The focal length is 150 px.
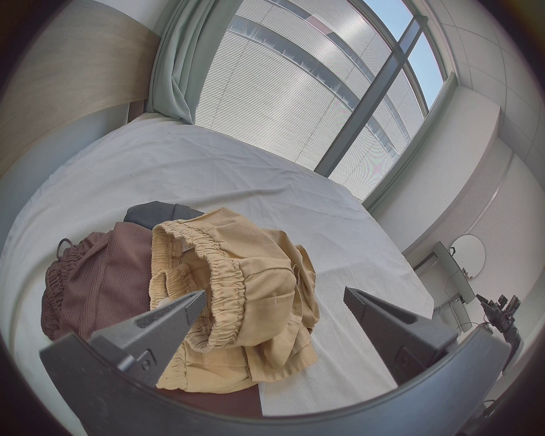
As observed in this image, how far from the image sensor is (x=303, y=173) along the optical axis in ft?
3.429

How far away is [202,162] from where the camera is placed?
1.570 ft

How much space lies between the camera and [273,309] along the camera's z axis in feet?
0.415

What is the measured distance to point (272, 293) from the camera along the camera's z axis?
128mm

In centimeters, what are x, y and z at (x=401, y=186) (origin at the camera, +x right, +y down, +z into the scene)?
(174.1, -43.1, 156.6)

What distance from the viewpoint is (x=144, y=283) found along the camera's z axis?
12.4 cm

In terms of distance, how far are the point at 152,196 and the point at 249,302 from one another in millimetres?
317

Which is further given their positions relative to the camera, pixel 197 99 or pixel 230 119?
pixel 230 119

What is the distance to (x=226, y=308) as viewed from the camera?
0.101 m

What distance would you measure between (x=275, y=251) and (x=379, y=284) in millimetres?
533

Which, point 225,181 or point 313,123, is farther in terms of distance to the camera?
point 313,123

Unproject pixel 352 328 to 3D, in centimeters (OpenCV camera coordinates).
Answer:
(19.2, 26.6, 27.7)

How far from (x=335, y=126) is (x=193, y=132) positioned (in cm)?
121.4

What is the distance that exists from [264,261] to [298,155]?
1.342 m

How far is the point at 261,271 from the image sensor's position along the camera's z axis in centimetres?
13.3

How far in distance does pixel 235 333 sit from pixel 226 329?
13mm

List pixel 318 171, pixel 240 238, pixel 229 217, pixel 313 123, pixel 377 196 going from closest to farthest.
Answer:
pixel 240 238 < pixel 229 217 < pixel 313 123 < pixel 318 171 < pixel 377 196

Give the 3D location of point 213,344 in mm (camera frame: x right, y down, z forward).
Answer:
(-47, 102, 91)

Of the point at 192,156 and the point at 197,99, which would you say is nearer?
the point at 192,156

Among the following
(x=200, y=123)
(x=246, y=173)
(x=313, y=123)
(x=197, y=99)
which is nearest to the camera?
(x=246, y=173)

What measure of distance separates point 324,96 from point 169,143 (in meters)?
1.193

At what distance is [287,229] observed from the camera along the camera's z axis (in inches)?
17.13

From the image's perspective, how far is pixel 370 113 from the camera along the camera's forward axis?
1.024 metres
